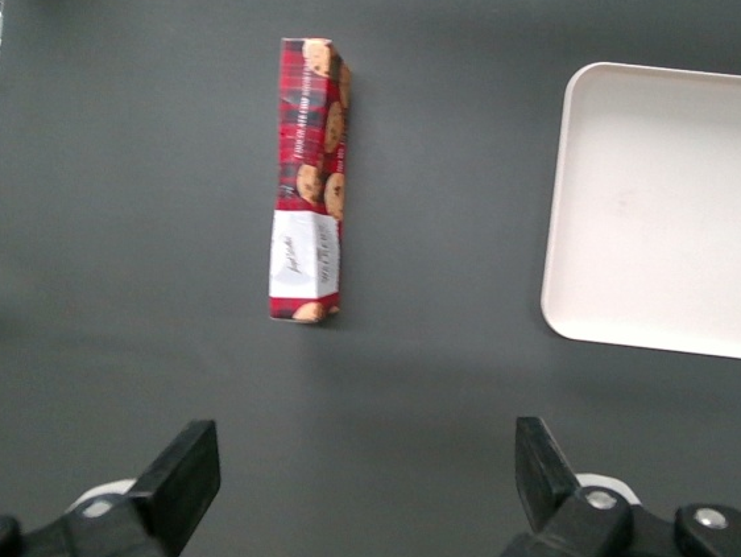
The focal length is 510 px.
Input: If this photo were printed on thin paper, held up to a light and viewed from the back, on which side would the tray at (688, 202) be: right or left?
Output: Left.
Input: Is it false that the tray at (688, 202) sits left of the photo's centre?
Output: Yes.
